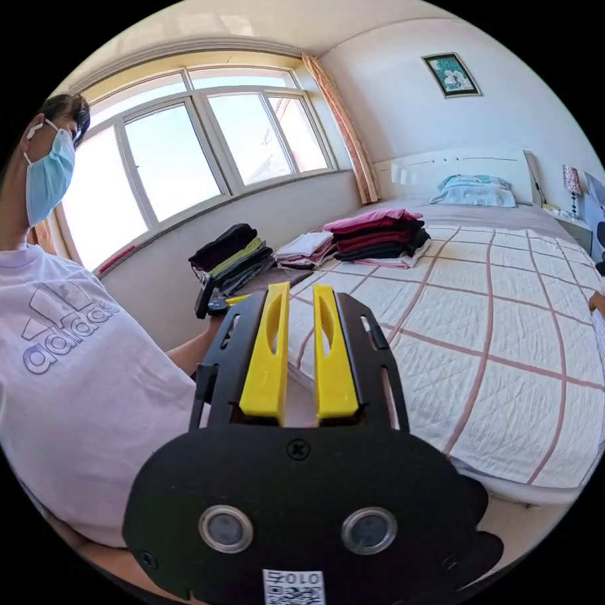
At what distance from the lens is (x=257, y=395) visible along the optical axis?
6.1 centimetres

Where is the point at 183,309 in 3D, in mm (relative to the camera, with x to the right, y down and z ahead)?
(-900, 49, 1242)

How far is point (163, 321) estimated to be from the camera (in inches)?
45.66

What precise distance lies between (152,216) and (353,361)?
66.78 inches

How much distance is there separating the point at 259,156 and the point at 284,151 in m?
0.325

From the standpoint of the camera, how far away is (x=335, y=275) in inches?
28.43

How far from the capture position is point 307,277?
0.797 meters

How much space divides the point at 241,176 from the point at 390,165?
1.812m

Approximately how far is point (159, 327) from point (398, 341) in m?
1.500

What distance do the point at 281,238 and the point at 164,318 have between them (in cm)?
117.2

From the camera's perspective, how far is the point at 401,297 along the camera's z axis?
453mm

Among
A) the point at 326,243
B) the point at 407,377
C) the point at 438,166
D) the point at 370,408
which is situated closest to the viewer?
the point at 370,408

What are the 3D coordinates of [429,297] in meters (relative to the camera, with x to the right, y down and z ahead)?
(0.323, -0.016, 0.410)

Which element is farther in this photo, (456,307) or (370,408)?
(456,307)

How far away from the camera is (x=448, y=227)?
796mm

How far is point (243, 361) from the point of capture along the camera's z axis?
0.234 feet

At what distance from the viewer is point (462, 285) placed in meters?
0.394

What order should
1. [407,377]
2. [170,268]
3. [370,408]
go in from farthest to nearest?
[170,268] → [407,377] → [370,408]

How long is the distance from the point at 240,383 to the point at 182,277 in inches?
57.22

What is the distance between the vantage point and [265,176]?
1.591m

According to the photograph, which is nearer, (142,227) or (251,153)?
(142,227)

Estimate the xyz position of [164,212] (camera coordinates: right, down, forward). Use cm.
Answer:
(-110.0, -72.6, 114.8)

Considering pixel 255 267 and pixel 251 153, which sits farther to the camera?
pixel 251 153
